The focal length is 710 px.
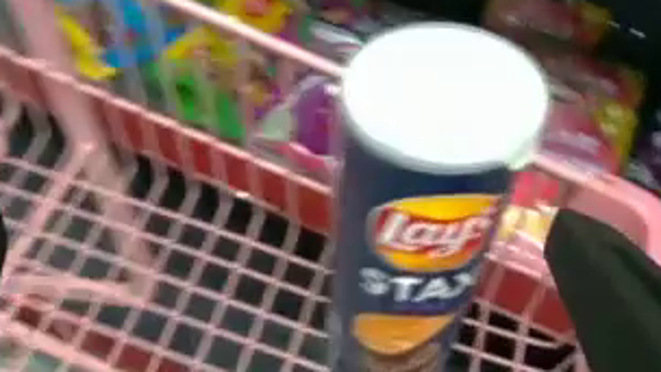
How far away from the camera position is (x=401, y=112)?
0.820ft

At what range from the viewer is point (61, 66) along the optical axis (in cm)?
45.7

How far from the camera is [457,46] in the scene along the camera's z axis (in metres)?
0.27

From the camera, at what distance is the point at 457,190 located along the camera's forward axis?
0.24 m

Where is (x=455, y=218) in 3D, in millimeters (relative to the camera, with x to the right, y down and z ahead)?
(43, 12, 257)

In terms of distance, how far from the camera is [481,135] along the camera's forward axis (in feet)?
0.80

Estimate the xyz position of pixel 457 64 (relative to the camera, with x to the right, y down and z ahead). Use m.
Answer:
(0.043, -0.041, 0.261)

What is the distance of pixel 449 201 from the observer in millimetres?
249

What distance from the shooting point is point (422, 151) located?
0.24 meters

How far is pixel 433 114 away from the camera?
24.9 centimetres

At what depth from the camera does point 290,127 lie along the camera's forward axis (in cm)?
60.4
